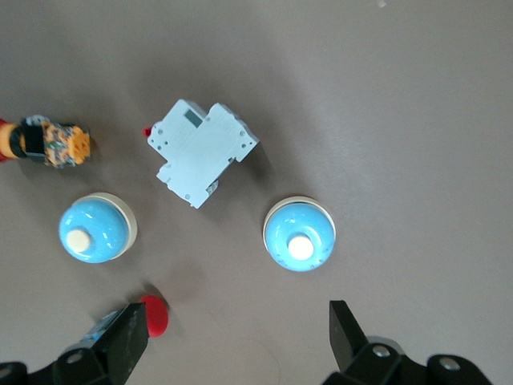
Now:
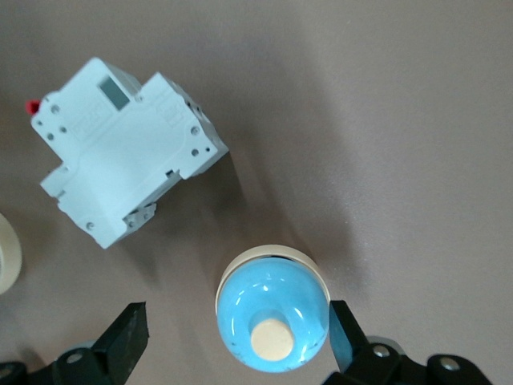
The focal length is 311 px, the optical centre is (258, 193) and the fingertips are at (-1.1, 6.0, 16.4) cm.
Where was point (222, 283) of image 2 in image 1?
[266, 223]
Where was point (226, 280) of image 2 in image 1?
[268, 220]
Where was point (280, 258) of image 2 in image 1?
[300, 203]
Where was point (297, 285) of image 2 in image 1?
[313, 217]
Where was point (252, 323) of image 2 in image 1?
[288, 240]
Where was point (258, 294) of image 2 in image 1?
[289, 224]
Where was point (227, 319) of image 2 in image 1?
[272, 242]
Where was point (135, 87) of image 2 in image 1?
[204, 112]
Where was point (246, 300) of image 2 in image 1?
[282, 229]
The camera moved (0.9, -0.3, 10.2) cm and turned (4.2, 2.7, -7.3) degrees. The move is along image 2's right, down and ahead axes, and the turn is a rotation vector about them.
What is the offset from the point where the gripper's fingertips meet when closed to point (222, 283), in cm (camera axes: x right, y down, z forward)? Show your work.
Same point in image 1: (266, 223)
Lens distortion: small
Without the rotation = (266, 223) rotated by (-4.2, -2.7, 7.3) degrees = (246, 246)
Shift in y = 246 − 283 = -37 px
Pixels from centre = 246 − 193 = 53 px
Depth = (focal length × move down − pixels from centre × move ahead) ÷ shift = (311 × (-0.3) − 53 × 10.2) ÷ (-37) = (-93.3 − 540.6) ÷ (-37) = -633.9 ÷ (-37) = 17.1 cm
Right of the camera = (x − centre x) × depth ÷ focal length = (222 − 258) × 17.1 ÷ 311 = -2.0 cm
Down from the camera = (y − centre y) × depth ÷ focal length = (283 − 193) × 17.1 ÷ 311 = 4.9 cm
From the fingertips = (right, down, depth) − fingertips = (-2.0, 4.9, 17.1) − (-1.1, 6.0, 16.4) = (-0.9, -1.1, 0.7) cm
Would the fingertips close on that exact spot? maybe
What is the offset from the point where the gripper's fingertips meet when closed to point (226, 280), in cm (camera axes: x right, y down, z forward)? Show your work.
Same point in image 1: (268, 220)
Lens distortion: small
Without the rotation = (268, 220) rotated by (-4.2, -2.7, 7.3) degrees = (248, 243)
Shift in y = 243 − 280 = -37 px
Pixels from centre = 243 − 193 = 50 px
Depth = (focal length × move down − pixels from centre × move ahead) ÷ shift = (311 × (-0.3) − 50 × 10.2) ÷ (-37) = (-93.3 − 510) ÷ (-37) = -603.3 ÷ (-37) = 16.3 cm
Right of the camera = (x − centre x) × depth ÷ focal length = (226 − 258) × 16.3 ÷ 311 = -1.7 cm
Down from the camera = (y − centre y) × depth ÷ focal length = (280 − 193) × 16.3 ÷ 311 = 4.6 cm
From the fingertips = (right, down, depth) − fingertips = (-1.7, 4.6, 16.3) − (-1.1, 6.0, 16.4) = (-0.6, -1.4, -0.1) cm
Would the fingertips close on that exact spot? maybe
